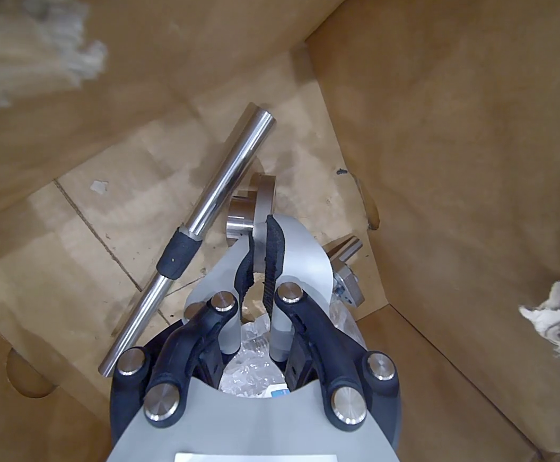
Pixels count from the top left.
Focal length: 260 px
camera to the point at (354, 0) distance pls
Round it. 10 cm.
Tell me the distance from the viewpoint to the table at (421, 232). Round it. No table in view.
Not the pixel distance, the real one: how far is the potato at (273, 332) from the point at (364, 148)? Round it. Not in the image.
Where in the image do you see a shiny metal rod, and how far from the camera (in cm)? (211, 206), 15 cm
Estimate the camera's range to the point at (204, 342). Round it. 7 cm.
